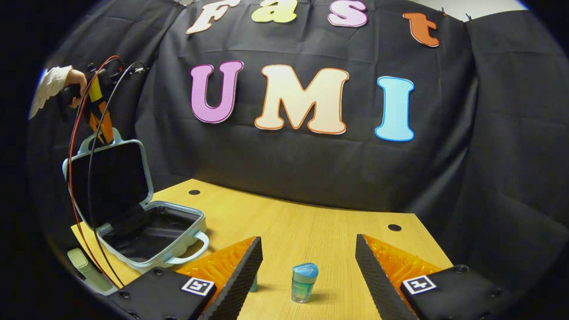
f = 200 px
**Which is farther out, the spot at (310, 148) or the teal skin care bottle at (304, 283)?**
The spot at (310, 148).

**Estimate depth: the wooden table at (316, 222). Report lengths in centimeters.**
64.9 centimeters.

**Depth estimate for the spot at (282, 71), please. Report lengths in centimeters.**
72.0 centimeters.

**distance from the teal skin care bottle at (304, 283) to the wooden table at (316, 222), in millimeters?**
413 millimeters.

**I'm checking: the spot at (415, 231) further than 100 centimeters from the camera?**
No.

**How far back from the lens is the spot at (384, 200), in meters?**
0.703 meters.

